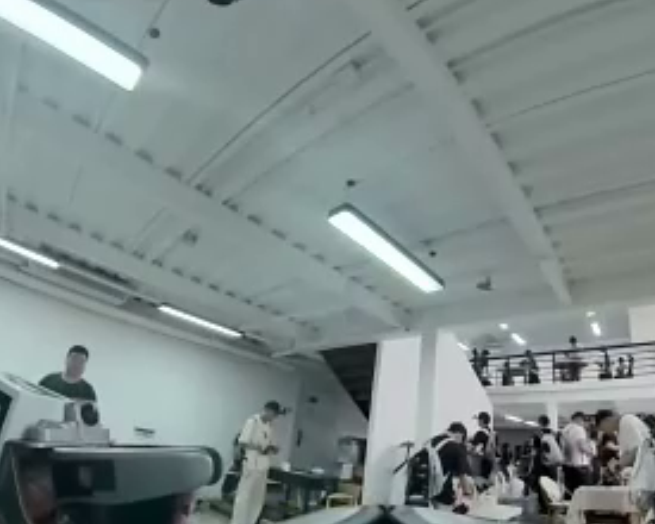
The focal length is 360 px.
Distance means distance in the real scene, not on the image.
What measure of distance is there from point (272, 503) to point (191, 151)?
4312 millimetres

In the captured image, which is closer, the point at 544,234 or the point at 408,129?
the point at 408,129

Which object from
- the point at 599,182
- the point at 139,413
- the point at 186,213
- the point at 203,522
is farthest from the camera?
the point at 139,413

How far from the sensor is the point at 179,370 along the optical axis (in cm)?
475.4

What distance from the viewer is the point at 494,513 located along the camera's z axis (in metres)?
2.273

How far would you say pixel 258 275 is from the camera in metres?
3.920

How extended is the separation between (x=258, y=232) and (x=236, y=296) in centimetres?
172.2

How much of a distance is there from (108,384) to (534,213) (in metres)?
5.150

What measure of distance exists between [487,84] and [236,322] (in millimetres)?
4039

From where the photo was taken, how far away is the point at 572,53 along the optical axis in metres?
1.288

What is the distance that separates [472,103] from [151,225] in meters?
2.827

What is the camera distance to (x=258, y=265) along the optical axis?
369.9 centimetres

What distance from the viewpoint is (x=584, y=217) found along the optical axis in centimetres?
214.0

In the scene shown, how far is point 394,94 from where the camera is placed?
174.3cm

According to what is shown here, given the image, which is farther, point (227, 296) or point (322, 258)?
point (227, 296)

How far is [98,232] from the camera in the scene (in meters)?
3.506

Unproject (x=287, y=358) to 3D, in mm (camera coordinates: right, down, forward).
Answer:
(-642, 1446, 5402)

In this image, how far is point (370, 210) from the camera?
2.621 m

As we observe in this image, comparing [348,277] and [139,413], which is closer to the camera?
[348,277]

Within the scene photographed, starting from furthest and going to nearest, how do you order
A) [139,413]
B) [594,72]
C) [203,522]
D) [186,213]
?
[139,413]
[203,522]
[186,213]
[594,72]

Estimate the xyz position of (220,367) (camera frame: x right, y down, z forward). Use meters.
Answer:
(-1.550, 1.450, 4.970)

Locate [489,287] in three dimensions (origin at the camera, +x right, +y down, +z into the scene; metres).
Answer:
(1.220, 0.162, 2.557)

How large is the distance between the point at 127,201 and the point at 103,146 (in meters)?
0.690
